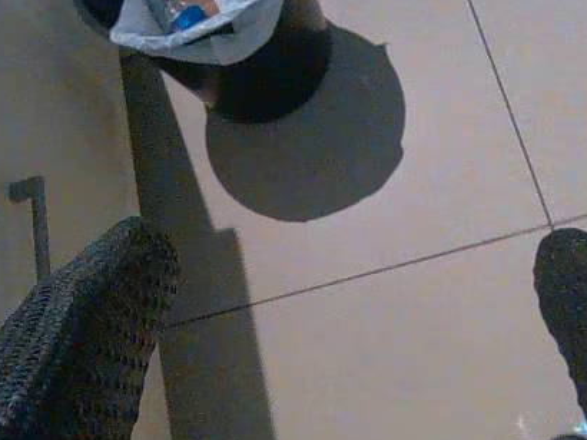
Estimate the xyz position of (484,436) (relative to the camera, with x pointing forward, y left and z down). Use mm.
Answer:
(650, -213, 241)

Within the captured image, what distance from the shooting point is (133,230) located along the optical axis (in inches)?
3.63

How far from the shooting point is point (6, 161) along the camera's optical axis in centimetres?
51.5

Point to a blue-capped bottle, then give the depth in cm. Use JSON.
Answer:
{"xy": [171, 9], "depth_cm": 68.6}

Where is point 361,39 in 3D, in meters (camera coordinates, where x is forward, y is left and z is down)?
(0.806, -0.095, -0.252)

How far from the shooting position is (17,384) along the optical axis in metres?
0.06

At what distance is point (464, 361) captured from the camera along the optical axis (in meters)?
0.68

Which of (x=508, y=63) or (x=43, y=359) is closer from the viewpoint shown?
(x=43, y=359)

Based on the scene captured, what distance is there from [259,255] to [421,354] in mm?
243

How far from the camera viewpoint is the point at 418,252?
72.1 centimetres

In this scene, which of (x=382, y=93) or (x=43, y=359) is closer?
(x=43, y=359)

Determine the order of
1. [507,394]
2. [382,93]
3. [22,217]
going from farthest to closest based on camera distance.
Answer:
1. [382,93]
2. [507,394]
3. [22,217]

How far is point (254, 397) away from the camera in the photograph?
0.74 meters

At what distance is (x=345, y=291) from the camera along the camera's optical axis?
73.7cm

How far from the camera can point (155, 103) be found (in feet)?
2.86

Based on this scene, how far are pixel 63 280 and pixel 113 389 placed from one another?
0.055 ft

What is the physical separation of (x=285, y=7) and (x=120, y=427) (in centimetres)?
58.2

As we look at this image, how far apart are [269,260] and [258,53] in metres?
0.28
